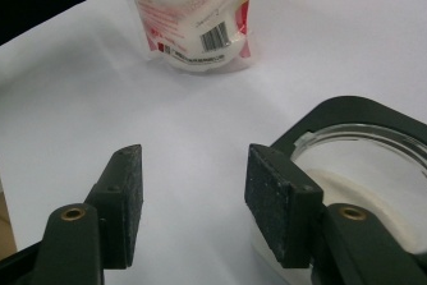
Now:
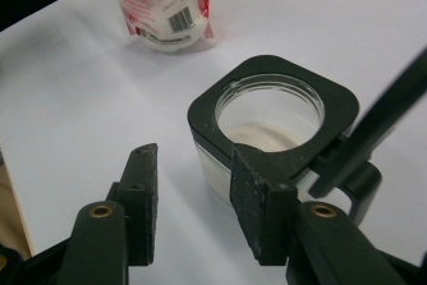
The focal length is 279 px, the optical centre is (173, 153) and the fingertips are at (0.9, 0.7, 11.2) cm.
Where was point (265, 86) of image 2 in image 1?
[348, 137]
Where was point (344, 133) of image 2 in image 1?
out of view
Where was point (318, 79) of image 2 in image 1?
out of view
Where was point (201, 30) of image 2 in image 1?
[237, 48]
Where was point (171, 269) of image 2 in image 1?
out of view
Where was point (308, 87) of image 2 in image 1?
[421, 145]
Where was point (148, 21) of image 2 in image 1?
[175, 37]
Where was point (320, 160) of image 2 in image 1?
out of view
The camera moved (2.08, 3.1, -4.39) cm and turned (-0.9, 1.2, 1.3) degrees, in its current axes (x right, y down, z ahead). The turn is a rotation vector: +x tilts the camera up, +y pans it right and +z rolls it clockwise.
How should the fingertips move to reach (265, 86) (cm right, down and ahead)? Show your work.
In image 1: (348, 137)
Lens distortion: small
Without the rotation = (348, 137) rotated by (0.9, -1.2, -1.3) degrees = (340, 129)
Parallax in x = 340 - 265 = 75 px
Pixels from centre = 340 - 173 = 167 px
Depth = (focal length * move right - pixels from centre * move ahead) / parallax = (279 * 2.08 - 167 * (-4.39)) / 75 = (580.32 - (-733.13)) / 75 = 1313.45 / 75 = 17.5 cm
Right of the camera = (x - centre x) * depth / focal length = (265 - 173) * 17.5 / 279 = 5.8 cm
Down from the camera = (y - centre y) * depth / focal length = (86 - 153) * 17.5 / 279 = -4.2 cm
Offset = (right, down, depth) - fingertips = (5.8, -4.2, 17.5) - (0.9, 0.7, 11.2) = (4.9, -4.9, 6.3) cm
Between the fingers? no
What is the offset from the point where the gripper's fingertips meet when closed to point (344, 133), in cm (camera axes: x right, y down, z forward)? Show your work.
In image 1: out of view, so can't triangulate
Depth ≈ 13.6 cm
Right of the camera = (x - centre x) * depth / focal length = (344 - 173) * 13.6 / 279 = 8.3 cm
Down from the camera = (y - centre y) * depth / focal length = (133 - 153) * 13.6 / 279 = -1.0 cm
Offset = (right, down, depth) - fingertips = (8.3, -1.0, 13.6) - (0.9, 0.7, 11.2) = (7.4, -1.7, 2.4) cm
Between the fingers? no
